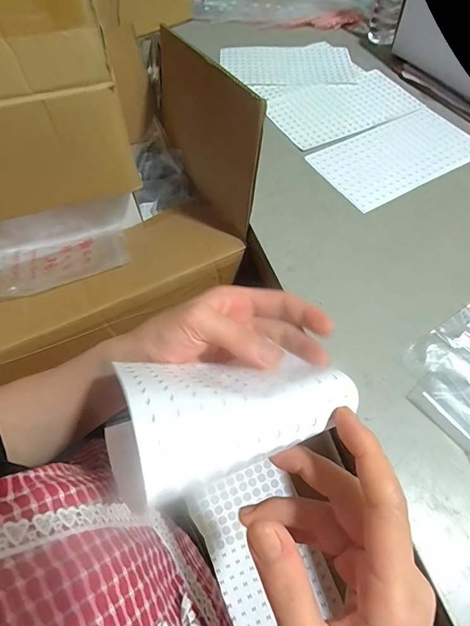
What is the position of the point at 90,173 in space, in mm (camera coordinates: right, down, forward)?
(-172, -166, 428)

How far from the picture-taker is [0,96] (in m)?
0.339

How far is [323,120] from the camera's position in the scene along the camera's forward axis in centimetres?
55.0

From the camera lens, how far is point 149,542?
239 mm

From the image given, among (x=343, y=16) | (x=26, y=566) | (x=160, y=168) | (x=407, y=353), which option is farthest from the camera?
(x=343, y=16)

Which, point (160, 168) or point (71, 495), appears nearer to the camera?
point (71, 495)

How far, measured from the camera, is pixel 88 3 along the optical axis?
1.049ft

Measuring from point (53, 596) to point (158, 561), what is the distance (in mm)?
84

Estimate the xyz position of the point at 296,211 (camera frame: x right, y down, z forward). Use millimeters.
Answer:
(79, -130, 460)

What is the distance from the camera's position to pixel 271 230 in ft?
1.454

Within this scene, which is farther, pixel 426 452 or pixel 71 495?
pixel 426 452

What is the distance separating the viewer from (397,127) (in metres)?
0.537

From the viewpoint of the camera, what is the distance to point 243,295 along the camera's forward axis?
0.289 metres

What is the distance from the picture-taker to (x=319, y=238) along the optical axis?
1.438 ft

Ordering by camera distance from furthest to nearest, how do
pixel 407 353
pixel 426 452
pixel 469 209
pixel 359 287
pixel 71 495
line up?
1. pixel 469 209
2. pixel 359 287
3. pixel 407 353
4. pixel 426 452
5. pixel 71 495

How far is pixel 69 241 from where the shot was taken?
0.534 metres

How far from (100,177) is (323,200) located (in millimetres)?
281

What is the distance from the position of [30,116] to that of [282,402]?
37.5cm

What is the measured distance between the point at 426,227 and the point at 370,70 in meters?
0.349

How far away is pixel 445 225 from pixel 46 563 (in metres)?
0.490

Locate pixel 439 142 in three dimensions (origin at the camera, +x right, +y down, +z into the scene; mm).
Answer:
(294, -246, 518)

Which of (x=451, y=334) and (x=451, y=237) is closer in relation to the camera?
(x=451, y=334)

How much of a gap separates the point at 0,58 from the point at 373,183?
1.397ft
